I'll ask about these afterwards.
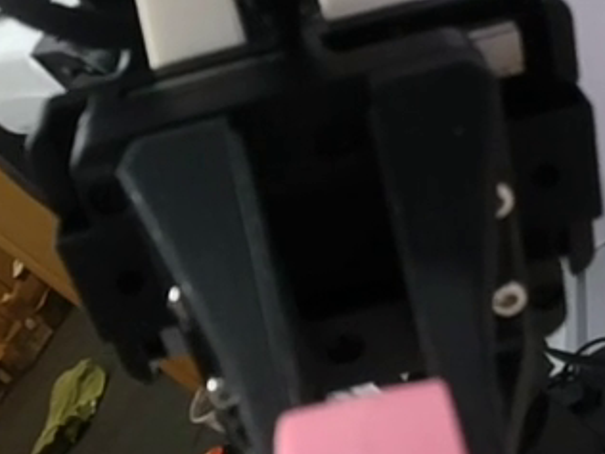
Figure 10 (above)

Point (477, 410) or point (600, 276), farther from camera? Point (600, 276)
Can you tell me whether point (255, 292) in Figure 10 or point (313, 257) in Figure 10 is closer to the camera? Point (255, 292) in Figure 10
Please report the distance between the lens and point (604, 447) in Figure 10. Roughly 55.0 cm
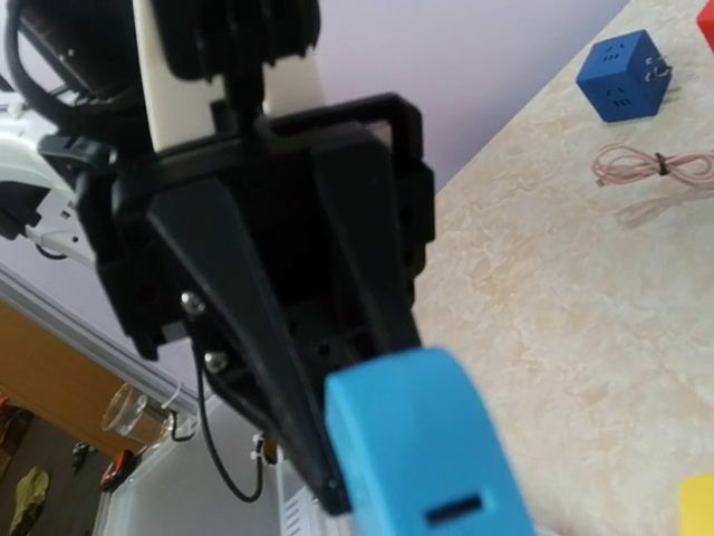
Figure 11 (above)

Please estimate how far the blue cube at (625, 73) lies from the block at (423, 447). Roughly 49.6 cm
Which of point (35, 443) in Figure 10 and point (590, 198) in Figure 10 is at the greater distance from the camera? Point (35, 443) in Figure 10
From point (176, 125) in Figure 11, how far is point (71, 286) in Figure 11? Roughly 67.4 cm
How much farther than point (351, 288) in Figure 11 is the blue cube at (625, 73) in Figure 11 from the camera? Roughly 33.1 cm
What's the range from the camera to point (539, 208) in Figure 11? Roughly 52.9 cm
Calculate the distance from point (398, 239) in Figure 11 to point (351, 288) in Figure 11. Roughly 1.5 cm
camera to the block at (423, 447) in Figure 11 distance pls Roughly 6.3 cm
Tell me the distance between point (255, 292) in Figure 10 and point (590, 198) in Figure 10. Roughly 8.0 cm
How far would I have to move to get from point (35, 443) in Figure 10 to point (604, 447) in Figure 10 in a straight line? Roughly 505.8 cm
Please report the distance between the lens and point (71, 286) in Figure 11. Roughly 73.2 cm
